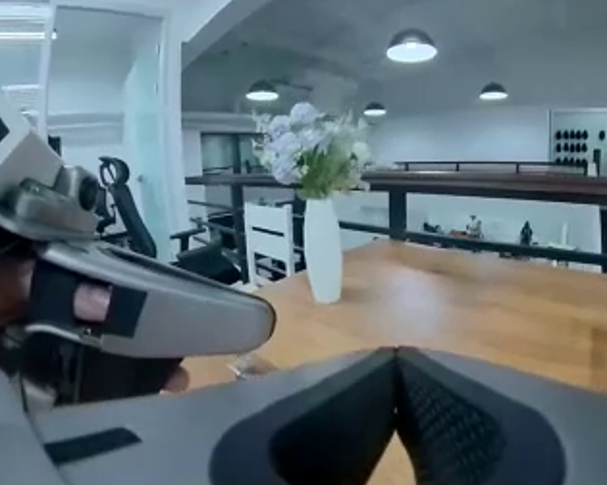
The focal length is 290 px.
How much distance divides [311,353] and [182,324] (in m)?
0.358

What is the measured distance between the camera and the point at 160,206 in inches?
98.51

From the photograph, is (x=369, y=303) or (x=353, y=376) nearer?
(x=353, y=376)

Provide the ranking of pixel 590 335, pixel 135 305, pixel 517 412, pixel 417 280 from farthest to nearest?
pixel 417 280, pixel 590 335, pixel 135 305, pixel 517 412

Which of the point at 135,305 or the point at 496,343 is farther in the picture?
the point at 496,343

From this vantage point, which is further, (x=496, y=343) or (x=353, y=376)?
(x=496, y=343)

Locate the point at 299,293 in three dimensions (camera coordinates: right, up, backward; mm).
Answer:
(-10, -110, -646)

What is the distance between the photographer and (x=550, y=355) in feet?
1.025

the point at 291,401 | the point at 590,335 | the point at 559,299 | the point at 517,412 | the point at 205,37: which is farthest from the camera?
the point at 205,37

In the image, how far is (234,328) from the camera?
136 mm

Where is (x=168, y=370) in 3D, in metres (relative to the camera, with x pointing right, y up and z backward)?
(-0.068, -0.062, -0.143)

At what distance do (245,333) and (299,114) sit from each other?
407 millimetres

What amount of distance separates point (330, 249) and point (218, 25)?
2213 millimetres

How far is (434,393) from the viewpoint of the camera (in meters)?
0.082

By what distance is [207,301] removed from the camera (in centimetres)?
12.8

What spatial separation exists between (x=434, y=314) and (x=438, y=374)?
45.5 centimetres

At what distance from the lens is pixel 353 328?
497mm

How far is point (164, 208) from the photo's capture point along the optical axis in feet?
7.983

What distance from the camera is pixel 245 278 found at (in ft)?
5.850

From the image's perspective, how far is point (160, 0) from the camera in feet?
6.352

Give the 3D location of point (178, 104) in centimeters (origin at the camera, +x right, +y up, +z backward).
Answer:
(-108.3, 107.9, -228.1)

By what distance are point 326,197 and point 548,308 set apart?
0.473m
